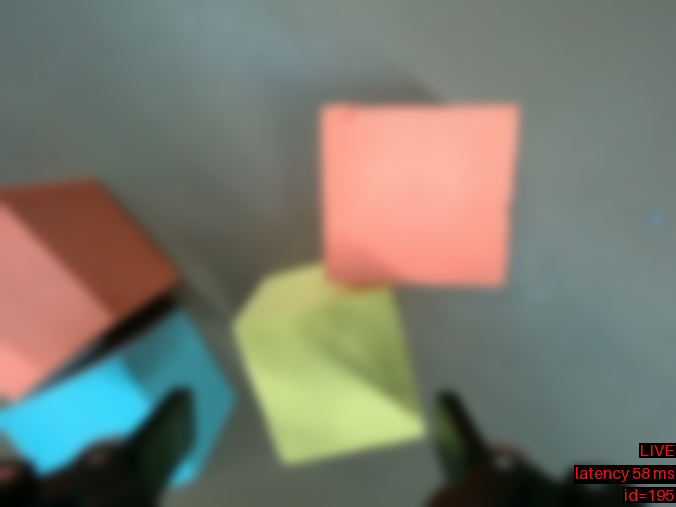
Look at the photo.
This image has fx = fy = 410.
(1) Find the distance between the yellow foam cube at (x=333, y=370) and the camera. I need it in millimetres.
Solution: The camera is 151 millimeters from the yellow foam cube at (x=333, y=370).
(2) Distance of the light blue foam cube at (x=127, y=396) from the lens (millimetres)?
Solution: 158 millimeters or so.
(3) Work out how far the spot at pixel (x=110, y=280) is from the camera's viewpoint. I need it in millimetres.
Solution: About 162 millimeters.
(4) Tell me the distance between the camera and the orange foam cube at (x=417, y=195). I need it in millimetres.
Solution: 134 millimeters or so.
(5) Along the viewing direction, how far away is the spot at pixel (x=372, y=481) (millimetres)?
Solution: About 233 millimeters.
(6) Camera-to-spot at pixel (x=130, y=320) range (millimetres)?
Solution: 212 millimeters.
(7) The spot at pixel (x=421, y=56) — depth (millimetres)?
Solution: 178 millimeters from the camera.
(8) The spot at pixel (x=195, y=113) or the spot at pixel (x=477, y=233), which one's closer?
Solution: Going with the spot at pixel (x=477, y=233).
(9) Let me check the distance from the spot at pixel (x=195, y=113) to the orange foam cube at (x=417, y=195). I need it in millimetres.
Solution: I'd say 116 millimeters.
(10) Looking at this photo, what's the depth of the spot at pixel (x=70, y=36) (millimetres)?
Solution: That's 181 millimeters.
